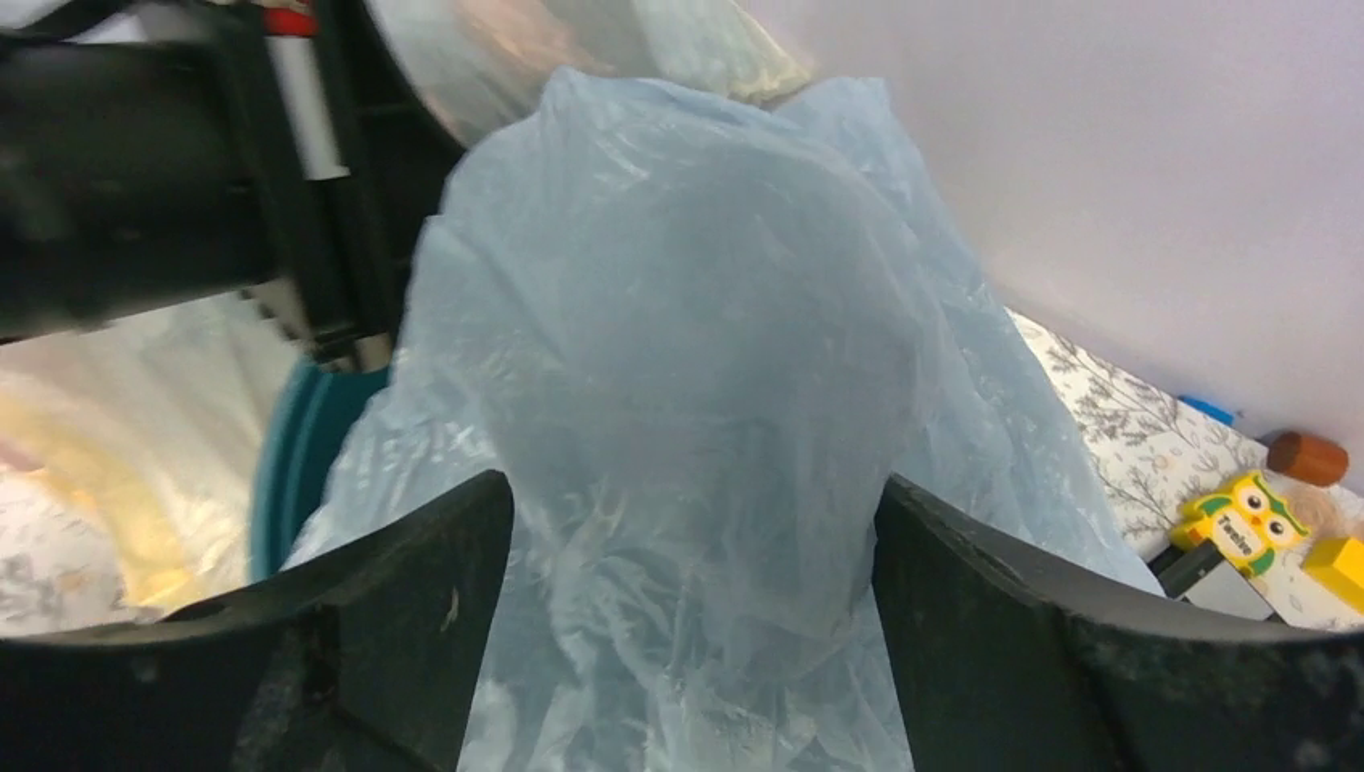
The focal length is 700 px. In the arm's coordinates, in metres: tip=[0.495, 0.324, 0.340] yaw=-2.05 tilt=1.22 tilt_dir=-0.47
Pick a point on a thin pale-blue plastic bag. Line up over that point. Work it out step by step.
Thin pale-blue plastic bag: pixel (713, 338)
Spot straight below the gripper: (684, 479)
Offset right in the picture ≈ 0.007 m
Offset up in the picture ≈ 0.023 m
Picture right, in the arm's axes = (cos(yaw), sin(yaw)) = (cos(-2.05), sin(-2.05)) = (-0.461, -0.887)
Picture up, in the arm's axes = (-sin(yaw), cos(yaw)) = (0.887, -0.461)
Move = offset right × picture right + offset up × picture up = 0.007 × (-0.461, -0.887) + 0.023 × (0.887, -0.461) = (0.017, -0.017) m
Target = tip + move = (0.495, 0.324) + (0.017, -0.017) = (0.512, 0.307) m
Distance to move = √(0.017² + (-0.017)²) = 0.024 m
Lined up already (within 0.02 m)? 0.024 ≥ 0.02, so no
